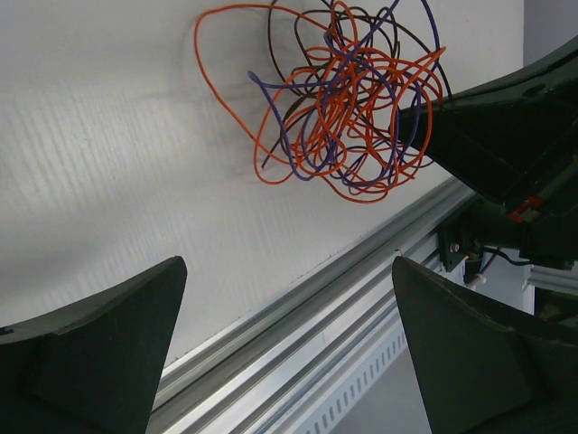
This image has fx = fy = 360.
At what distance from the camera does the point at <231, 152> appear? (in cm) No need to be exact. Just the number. 23
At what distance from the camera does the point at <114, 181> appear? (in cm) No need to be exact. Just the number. 19
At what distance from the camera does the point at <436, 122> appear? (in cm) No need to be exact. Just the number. 21
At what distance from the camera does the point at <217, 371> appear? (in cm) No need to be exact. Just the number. 25
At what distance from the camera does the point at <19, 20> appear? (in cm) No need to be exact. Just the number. 15
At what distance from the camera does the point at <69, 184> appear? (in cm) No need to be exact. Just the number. 17
